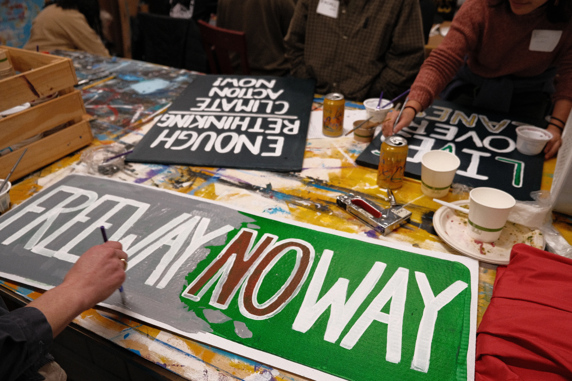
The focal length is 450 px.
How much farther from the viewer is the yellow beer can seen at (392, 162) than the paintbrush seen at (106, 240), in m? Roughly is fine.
0.20

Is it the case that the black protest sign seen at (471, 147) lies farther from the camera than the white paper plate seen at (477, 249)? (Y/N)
Y

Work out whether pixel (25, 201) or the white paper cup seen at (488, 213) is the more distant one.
pixel (25, 201)

